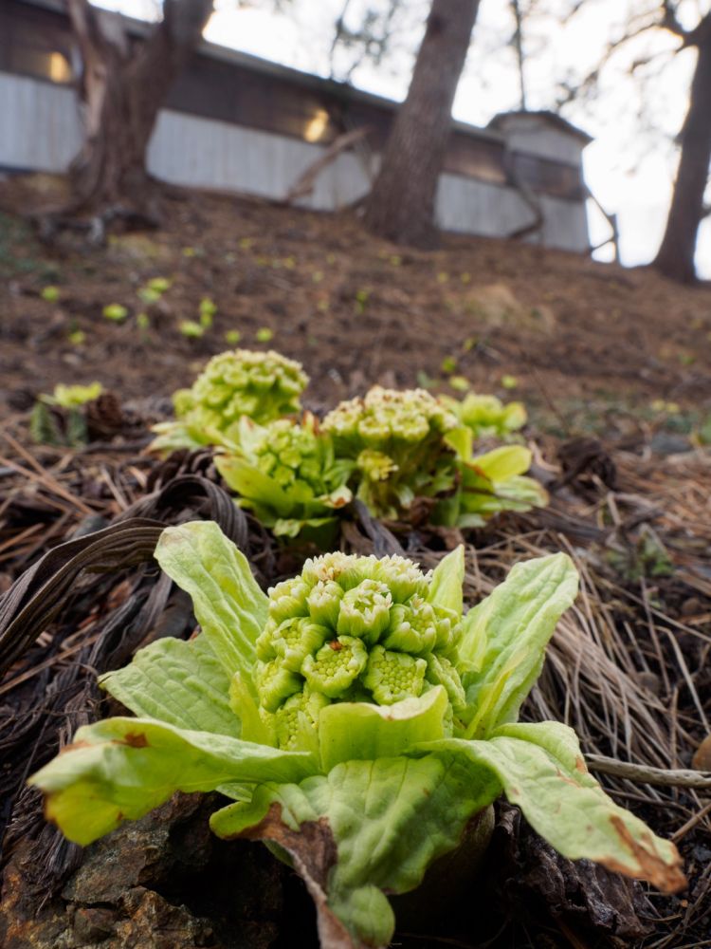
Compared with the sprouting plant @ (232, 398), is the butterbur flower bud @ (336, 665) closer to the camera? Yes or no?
yes
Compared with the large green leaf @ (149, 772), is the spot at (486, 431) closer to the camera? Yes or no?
no
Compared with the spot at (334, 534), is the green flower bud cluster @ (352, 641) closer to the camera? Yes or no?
yes
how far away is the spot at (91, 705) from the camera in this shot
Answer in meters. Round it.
0.26 meters
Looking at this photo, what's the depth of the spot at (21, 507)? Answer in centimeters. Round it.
40 centimeters
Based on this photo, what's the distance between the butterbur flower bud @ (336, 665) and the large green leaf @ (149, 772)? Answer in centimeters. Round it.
5 centimeters
